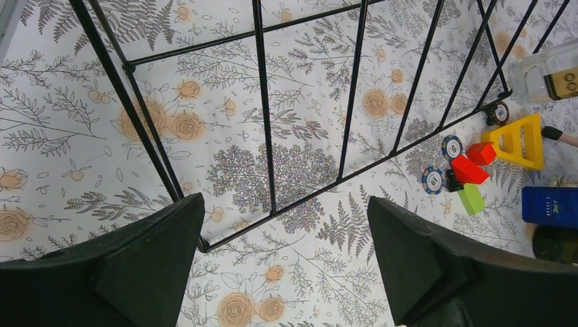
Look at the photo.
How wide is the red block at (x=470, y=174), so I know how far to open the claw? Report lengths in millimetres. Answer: 33 millimetres, roughly.
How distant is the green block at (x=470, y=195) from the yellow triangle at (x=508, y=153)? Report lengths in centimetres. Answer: Close to 10.8 centimetres.
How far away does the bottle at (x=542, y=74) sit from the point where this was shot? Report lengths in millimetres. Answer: Maybe 370 millimetres.
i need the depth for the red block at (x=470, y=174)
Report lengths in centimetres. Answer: It's about 41.3 centimetres away.
